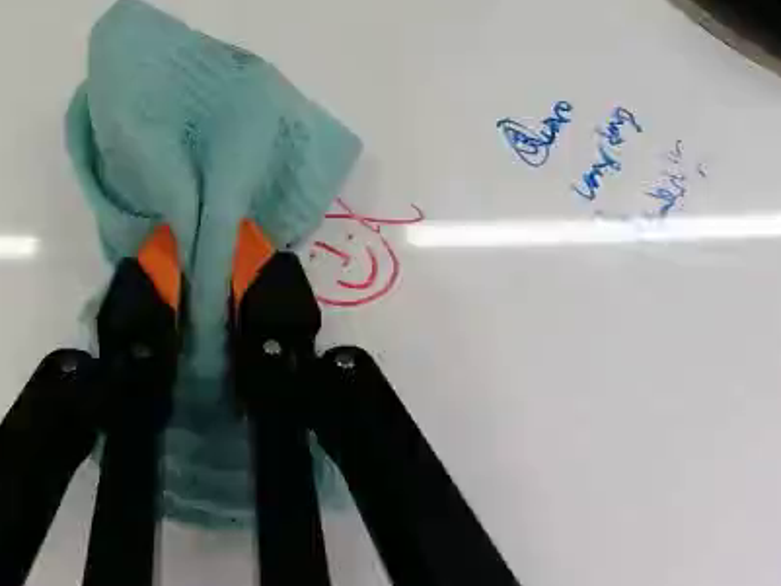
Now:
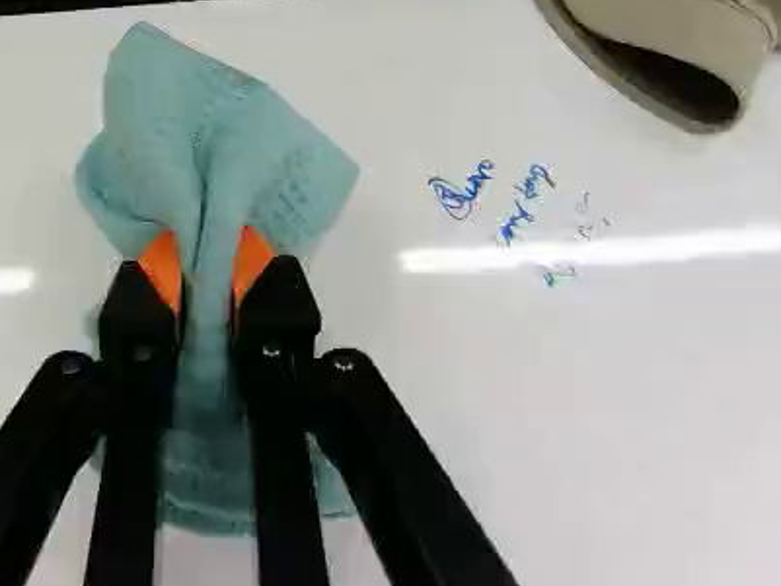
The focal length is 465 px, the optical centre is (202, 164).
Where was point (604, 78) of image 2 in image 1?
[690, 15]
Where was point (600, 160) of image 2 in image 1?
[691, 105]
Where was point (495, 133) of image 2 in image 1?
[571, 72]
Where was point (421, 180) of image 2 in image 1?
[488, 122]
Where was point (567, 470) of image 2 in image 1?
[666, 447]
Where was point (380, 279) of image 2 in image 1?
[444, 229]
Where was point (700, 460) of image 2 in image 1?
out of view
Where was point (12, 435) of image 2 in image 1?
on the gripper
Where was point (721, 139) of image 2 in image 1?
out of view
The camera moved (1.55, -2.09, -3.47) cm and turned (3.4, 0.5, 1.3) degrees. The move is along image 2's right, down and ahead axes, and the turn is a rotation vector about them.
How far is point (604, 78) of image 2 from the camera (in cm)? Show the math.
Match in image 1: (690, 15)
Lens distortion: too large to triangulate
Depth ≈ 32.4 cm
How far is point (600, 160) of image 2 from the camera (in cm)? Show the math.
Match in image 1: (691, 105)
Lens distortion: too large to triangulate
Depth ≈ 28.4 cm
